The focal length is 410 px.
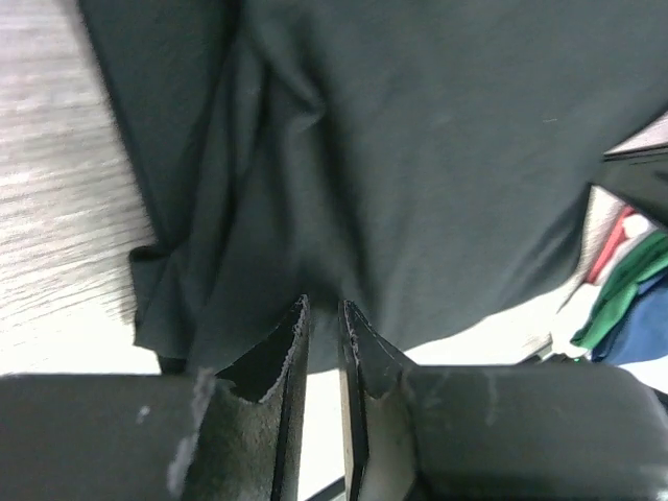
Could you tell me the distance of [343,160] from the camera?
0.15 metres

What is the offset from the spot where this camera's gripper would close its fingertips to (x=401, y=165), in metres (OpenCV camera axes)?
(0.029, -0.052, 0.011)

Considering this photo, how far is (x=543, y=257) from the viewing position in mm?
261

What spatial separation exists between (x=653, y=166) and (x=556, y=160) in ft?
0.22

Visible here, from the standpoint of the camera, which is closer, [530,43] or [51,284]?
[51,284]

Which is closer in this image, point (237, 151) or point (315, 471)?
point (237, 151)

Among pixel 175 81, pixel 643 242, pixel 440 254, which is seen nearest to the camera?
pixel 175 81

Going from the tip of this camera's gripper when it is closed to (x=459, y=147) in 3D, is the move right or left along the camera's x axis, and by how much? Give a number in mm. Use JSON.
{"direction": "right", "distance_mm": 58}

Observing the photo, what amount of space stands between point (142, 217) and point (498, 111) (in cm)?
15.2

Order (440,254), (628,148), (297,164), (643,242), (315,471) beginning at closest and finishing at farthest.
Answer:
(297,164), (440,254), (628,148), (315,471), (643,242)

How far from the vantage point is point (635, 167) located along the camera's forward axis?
0.24 metres

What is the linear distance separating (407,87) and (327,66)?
3.5cm

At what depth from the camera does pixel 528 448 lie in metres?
0.03

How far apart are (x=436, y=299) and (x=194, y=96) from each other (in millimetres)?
155

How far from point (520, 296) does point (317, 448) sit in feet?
0.58

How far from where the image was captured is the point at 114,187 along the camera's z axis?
0.392 feet

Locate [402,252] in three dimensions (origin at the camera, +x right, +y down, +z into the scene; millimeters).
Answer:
(30, 0, 183)

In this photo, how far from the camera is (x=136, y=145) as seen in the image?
116 millimetres

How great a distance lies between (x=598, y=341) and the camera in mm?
422

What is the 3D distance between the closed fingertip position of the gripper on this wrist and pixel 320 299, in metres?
0.02

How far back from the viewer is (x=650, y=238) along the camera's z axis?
1.150ft

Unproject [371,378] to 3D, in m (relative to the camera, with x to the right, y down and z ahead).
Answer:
(0.007, 0.023, 0.076)

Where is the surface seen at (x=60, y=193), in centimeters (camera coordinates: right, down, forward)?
(-7.6, -1.6, 11.2)

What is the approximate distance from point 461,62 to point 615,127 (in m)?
0.14

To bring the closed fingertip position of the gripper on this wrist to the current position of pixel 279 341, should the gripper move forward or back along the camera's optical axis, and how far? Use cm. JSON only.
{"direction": "back", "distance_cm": 5.0}

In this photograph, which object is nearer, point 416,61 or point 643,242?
point 416,61

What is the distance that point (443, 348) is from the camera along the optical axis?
31.4cm
